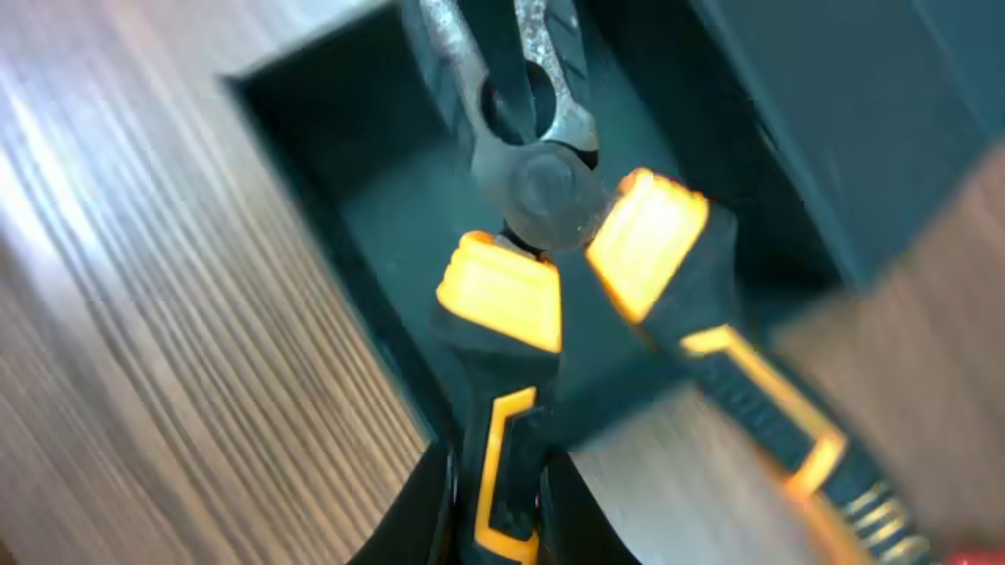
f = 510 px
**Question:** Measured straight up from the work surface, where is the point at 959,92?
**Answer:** 0.0 inches

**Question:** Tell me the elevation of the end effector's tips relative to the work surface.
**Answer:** 7.2 inches

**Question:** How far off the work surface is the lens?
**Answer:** 11.0 inches

